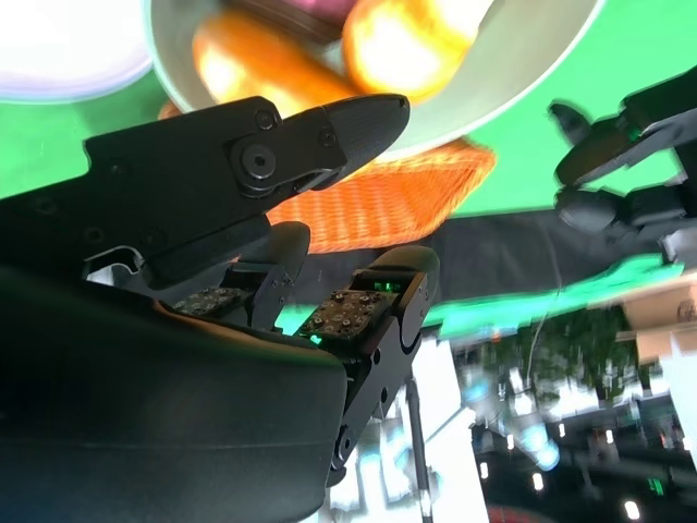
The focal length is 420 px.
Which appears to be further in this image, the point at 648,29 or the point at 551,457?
the point at 551,457

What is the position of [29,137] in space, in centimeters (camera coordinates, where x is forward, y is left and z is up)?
(33.1, 25.6, 9.7)

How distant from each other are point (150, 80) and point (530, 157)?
1.417 feet

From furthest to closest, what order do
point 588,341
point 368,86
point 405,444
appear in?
point 588,341
point 405,444
point 368,86

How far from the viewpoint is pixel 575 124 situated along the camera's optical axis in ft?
0.94

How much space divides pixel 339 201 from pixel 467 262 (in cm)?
63.5

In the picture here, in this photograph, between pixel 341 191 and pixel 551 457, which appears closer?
pixel 341 191

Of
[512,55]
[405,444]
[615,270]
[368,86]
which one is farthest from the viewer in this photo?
[405,444]

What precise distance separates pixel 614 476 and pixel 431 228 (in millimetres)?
5790

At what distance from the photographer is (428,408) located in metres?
2.00

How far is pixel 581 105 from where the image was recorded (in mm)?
432

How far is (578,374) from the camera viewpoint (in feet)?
13.00

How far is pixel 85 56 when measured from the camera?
0.870ft

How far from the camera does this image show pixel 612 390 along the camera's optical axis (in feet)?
12.74

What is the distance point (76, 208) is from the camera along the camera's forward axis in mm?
63

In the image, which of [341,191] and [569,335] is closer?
[341,191]

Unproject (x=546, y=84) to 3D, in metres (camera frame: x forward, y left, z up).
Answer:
(0.389, -0.178, 0.163)

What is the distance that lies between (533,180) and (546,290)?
21.11 inches

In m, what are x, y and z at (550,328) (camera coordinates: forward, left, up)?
(4.065, -1.900, -0.658)

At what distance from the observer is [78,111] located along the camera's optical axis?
313mm

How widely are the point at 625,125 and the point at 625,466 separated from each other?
5990 mm

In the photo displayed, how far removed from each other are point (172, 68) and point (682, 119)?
0.868 ft

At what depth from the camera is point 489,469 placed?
192.40 inches
